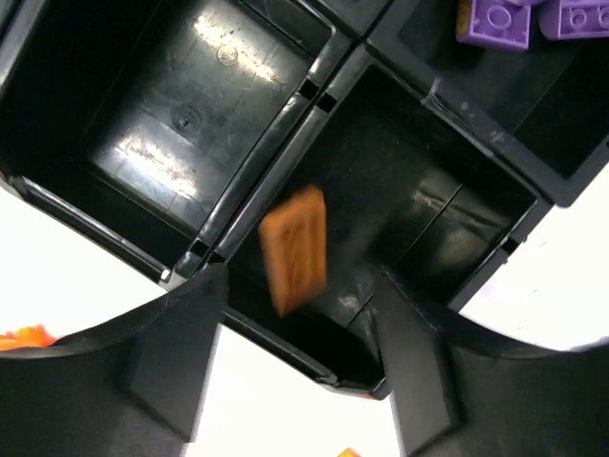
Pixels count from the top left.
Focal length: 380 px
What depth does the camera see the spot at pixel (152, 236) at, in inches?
9.2
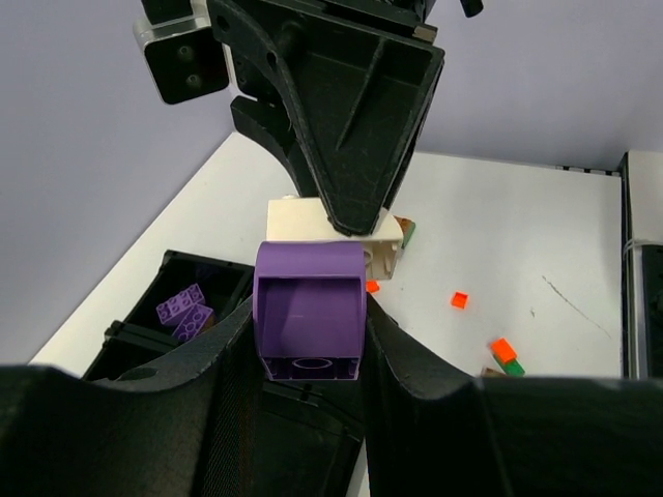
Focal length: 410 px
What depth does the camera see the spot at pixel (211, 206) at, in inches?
27.7
